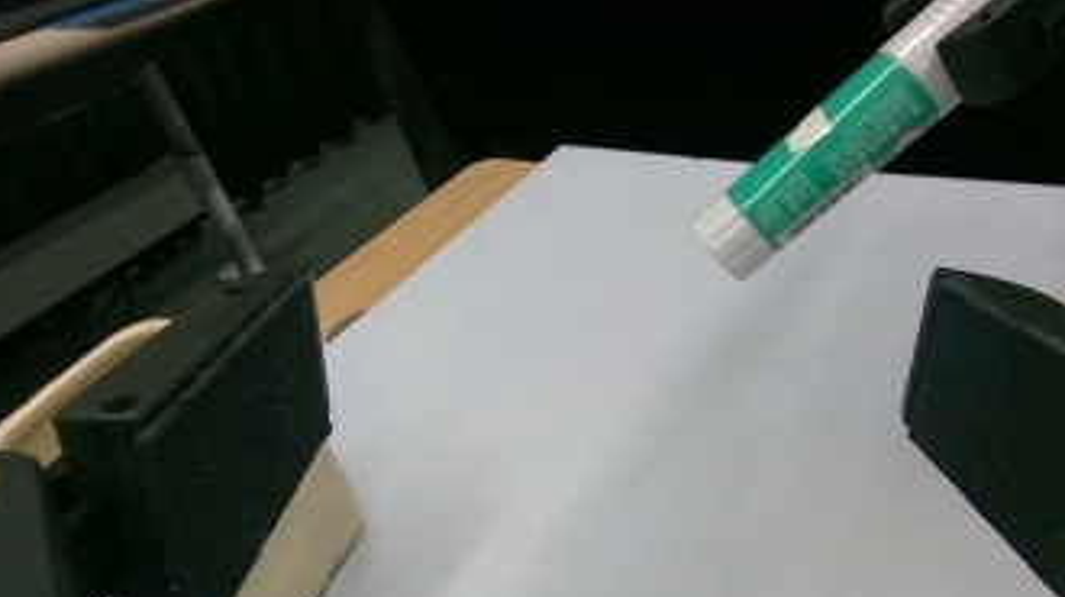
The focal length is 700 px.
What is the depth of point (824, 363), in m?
0.35
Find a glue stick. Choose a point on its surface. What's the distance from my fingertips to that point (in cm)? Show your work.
Where the fingertips would meet: at (627, 345), depth ≈ 11.2 cm
Glue stick: at (895, 98), depth ≈ 18.7 cm
Ahead = object depth - fingertip depth = 18.7 - 11.2 = 7.5 cm
Right of the fingertips ≈ 7.9 cm
Down from the fingertips ≈ -6.5 cm
Total distance = √(ahead² + right² + down²) = √(7.5² + 7.9² + (-6.5)²) = 12.7 cm
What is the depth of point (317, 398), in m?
0.10
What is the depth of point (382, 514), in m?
0.32
